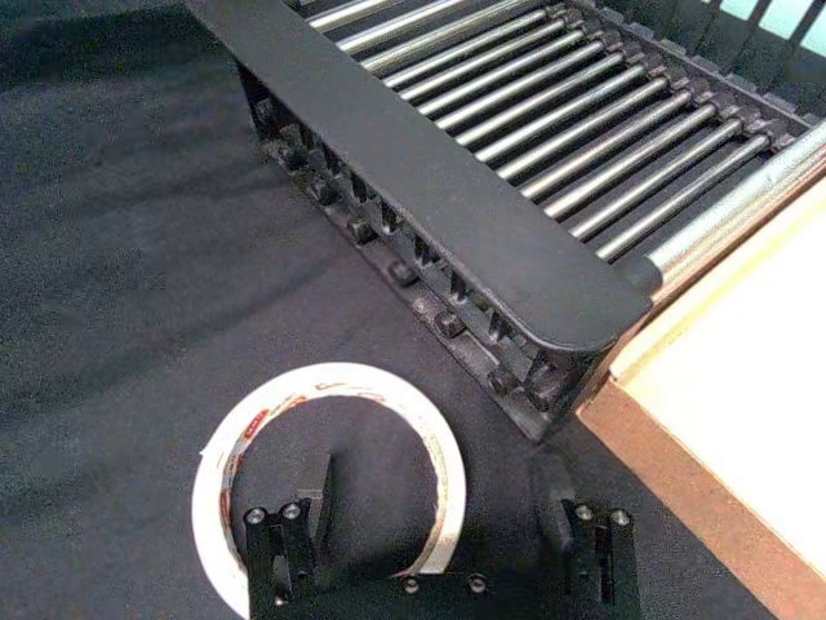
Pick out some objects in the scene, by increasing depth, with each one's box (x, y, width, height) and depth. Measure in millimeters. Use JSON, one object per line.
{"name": "white tape roll", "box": [192, 363, 274, 256], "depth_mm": 178}
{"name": "cardboard box", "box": [579, 180, 247, 440], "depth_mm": 196}
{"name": "black roller conveyor", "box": [190, 0, 636, 440], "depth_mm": 262}

